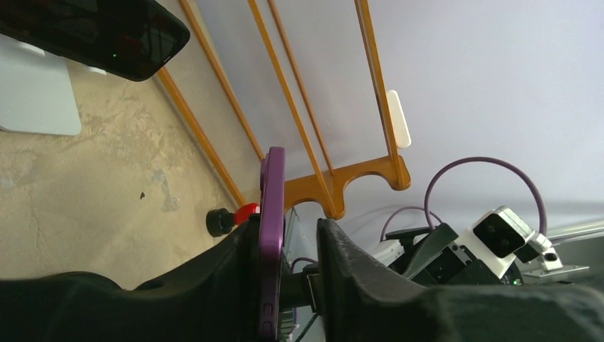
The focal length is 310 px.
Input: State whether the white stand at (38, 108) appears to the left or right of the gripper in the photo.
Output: left
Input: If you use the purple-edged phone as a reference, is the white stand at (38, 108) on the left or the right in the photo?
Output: left
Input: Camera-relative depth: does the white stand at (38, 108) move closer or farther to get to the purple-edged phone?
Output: closer
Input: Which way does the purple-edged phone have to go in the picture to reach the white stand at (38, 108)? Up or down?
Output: up
